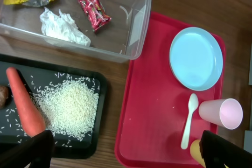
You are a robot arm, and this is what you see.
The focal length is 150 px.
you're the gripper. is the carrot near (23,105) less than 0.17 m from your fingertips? no
